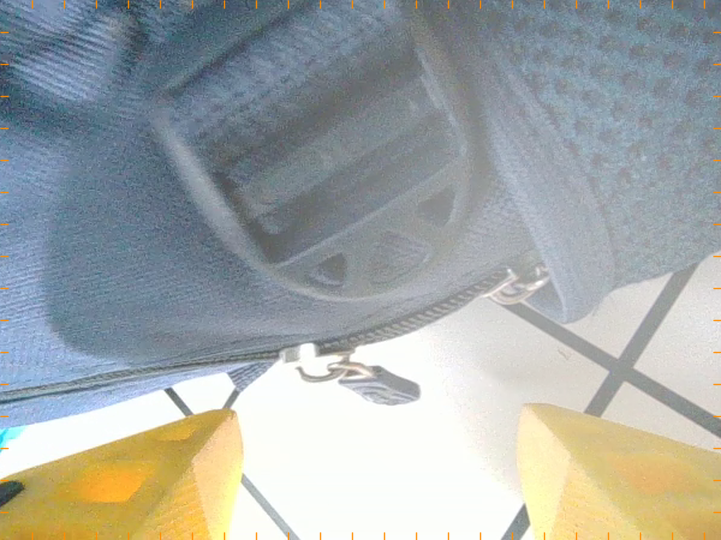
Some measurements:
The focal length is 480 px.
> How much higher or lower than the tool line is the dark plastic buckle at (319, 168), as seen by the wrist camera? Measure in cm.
On the wrist cam picture, the dark plastic buckle at (319, 168) is away from where the fingers aim, vertically, by 6 cm up.
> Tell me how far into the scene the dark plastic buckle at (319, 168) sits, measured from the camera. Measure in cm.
Along the camera's viewing axis, the dark plastic buckle at (319, 168) is 6 cm out.
